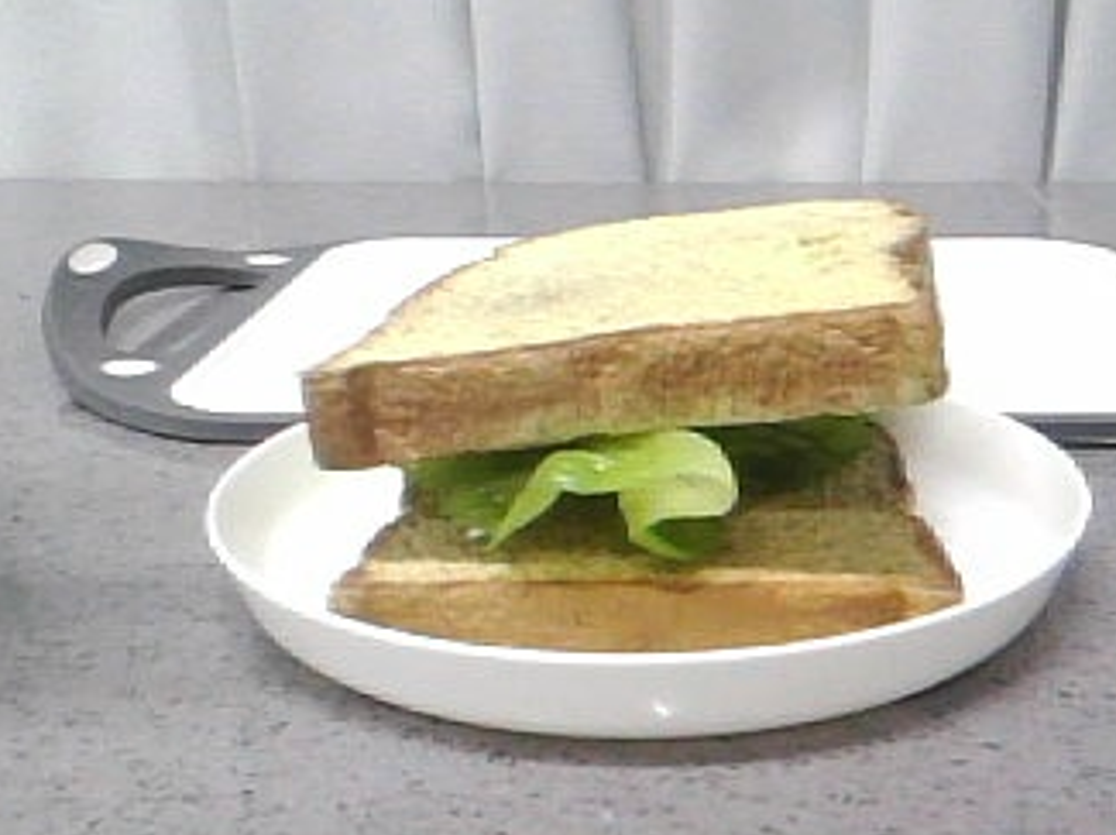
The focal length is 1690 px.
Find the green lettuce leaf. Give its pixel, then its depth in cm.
(499, 493), 31.6 cm
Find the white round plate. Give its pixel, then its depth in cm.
(283, 527), 37.1 cm
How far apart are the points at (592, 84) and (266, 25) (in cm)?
15.9
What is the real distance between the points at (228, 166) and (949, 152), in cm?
36.1
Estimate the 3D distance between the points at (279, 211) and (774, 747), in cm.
64.6
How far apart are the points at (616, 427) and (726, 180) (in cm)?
58.0
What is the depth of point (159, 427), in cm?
45.6
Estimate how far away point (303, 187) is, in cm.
84.5
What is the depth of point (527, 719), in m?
0.29
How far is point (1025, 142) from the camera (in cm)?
83.5
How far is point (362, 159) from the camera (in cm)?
84.2
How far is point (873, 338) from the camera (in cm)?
28.6
